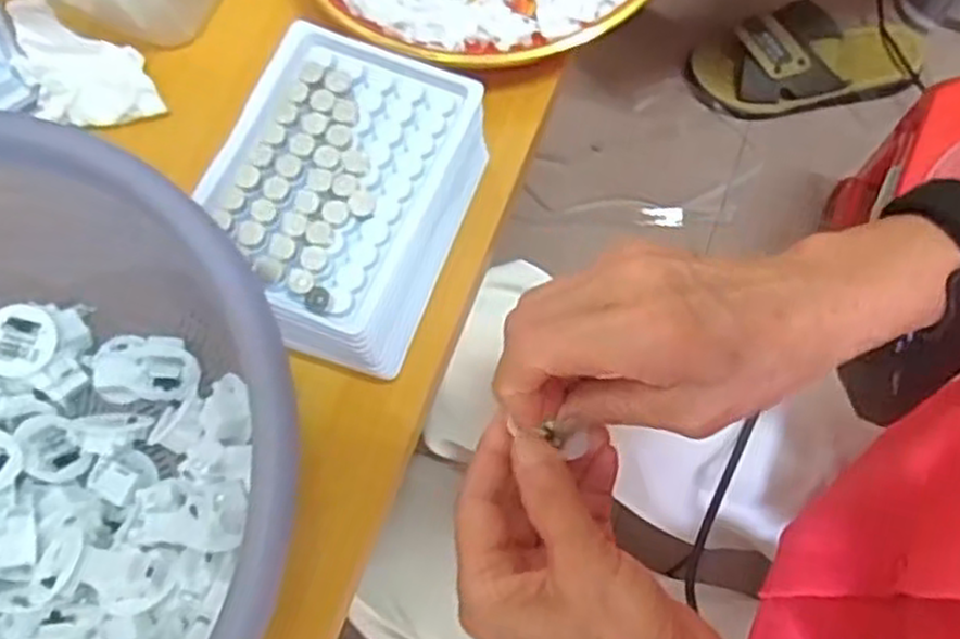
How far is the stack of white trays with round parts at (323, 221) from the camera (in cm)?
40.5
